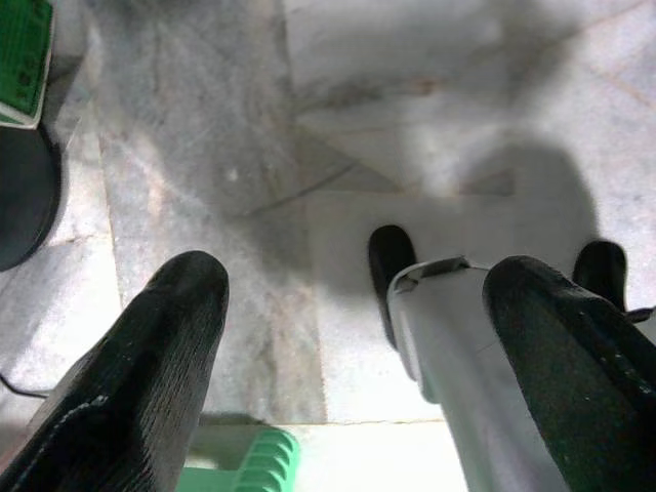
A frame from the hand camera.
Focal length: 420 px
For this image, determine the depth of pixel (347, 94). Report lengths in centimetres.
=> 61.3
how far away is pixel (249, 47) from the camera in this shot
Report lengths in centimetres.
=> 61.1
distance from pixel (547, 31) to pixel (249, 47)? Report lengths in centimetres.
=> 42.4
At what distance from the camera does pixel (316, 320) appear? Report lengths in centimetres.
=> 64.2
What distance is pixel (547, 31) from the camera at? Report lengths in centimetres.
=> 58.1
